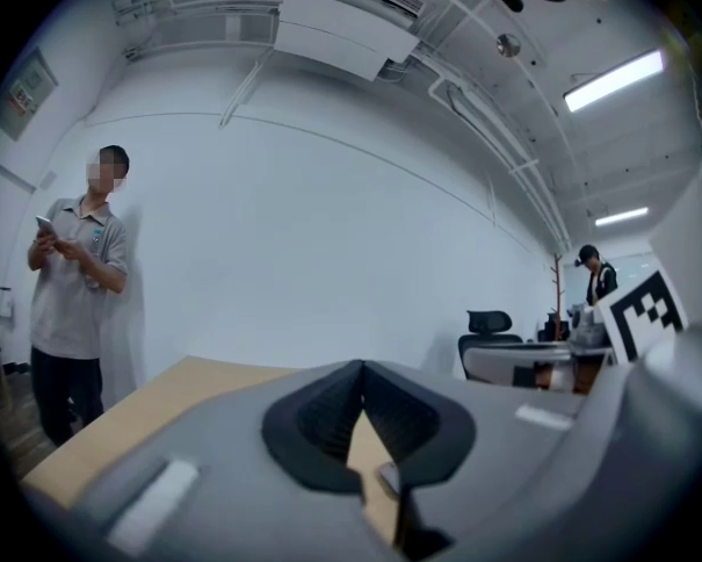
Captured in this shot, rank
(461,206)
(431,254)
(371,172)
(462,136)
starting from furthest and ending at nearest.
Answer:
(462,136)
(461,206)
(431,254)
(371,172)

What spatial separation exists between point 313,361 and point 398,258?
75.7 centimetres

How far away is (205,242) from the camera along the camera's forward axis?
66.9 centimetres

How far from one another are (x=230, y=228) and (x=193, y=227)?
0.189 metres

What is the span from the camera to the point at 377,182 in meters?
1.037

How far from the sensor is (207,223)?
0.672m

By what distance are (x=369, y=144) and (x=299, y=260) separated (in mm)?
964

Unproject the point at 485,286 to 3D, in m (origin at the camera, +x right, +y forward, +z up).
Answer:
(1.284, 1.429, -0.058)

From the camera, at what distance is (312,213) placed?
0.869 m

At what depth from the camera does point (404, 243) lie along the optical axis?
1077 millimetres

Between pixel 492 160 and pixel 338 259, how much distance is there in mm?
2919

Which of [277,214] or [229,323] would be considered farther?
[277,214]

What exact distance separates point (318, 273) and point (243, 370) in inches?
22.11

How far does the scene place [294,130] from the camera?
2.772ft

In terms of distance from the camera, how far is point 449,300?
120.6cm

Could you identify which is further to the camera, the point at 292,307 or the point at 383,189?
the point at 383,189

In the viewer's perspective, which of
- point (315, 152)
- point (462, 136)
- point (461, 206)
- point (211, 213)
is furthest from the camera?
point (462, 136)

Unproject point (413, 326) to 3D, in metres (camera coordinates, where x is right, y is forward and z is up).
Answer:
(0.397, 1.061, -0.294)

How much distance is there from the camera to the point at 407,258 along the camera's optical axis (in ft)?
3.541

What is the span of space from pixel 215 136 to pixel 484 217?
2.362 meters

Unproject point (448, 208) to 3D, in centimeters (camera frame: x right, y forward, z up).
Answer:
(81.8, 128.9, 60.7)

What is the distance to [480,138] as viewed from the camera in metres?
1.147

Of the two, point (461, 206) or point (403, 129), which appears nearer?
point (403, 129)
